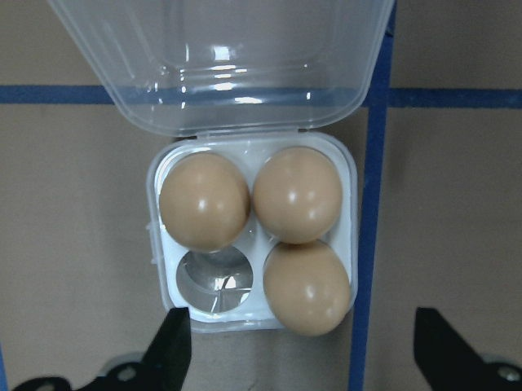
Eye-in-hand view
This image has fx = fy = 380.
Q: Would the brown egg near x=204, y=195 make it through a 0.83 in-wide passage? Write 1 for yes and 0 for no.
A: 0
